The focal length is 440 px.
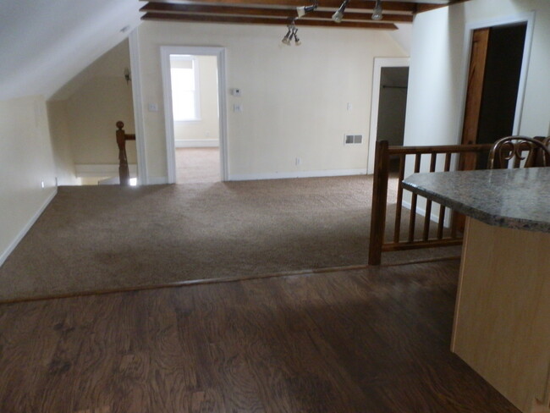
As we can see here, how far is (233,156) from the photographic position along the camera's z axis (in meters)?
6.62

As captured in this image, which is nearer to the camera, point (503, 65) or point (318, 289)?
point (318, 289)

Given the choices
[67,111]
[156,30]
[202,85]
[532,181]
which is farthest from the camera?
[202,85]

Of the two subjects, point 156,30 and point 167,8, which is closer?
point 167,8

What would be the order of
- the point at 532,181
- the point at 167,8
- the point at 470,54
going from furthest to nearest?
the point at 167,8 > the point at 470,54 > the point at 532,181

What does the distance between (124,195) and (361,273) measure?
369 cm

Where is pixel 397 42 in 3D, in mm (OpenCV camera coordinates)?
(1877, -2513, 6801)

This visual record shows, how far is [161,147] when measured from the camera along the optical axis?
20.7ft

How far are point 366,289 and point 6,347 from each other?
2.14 metres

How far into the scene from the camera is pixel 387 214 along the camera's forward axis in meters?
5.00

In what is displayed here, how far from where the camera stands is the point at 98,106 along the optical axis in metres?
7.56

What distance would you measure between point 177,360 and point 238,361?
0.31 metres

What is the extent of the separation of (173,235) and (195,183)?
2.44 m

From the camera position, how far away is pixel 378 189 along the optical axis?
126 inches

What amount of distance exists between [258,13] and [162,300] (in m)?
3.70

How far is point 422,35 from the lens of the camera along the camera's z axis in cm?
478

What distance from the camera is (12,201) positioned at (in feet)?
12.9

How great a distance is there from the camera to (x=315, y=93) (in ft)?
22.0

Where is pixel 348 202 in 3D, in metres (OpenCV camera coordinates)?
(0.91, -0.05, 5.50)

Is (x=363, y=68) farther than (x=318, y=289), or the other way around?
(x=363, y=68)

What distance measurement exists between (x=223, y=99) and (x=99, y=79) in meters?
2.56

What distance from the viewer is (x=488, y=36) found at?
3865 mm

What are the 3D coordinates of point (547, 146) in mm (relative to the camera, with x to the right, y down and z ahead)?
(1747, -382, 2836)
